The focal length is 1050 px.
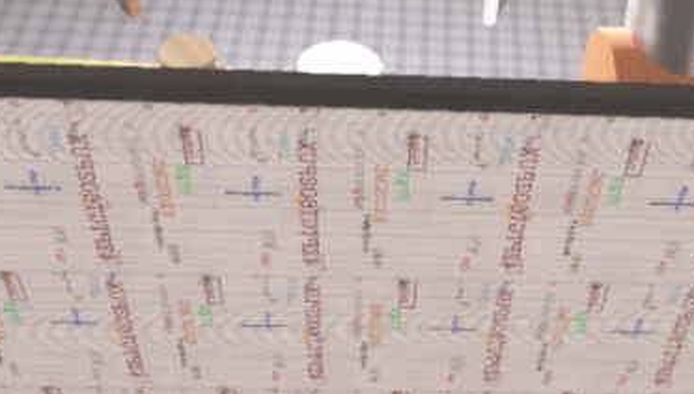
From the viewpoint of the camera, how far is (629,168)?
357mm

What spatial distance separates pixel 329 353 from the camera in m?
0.437

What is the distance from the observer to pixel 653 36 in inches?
27.64

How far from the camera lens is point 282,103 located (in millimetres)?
343

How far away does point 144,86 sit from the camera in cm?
34.0
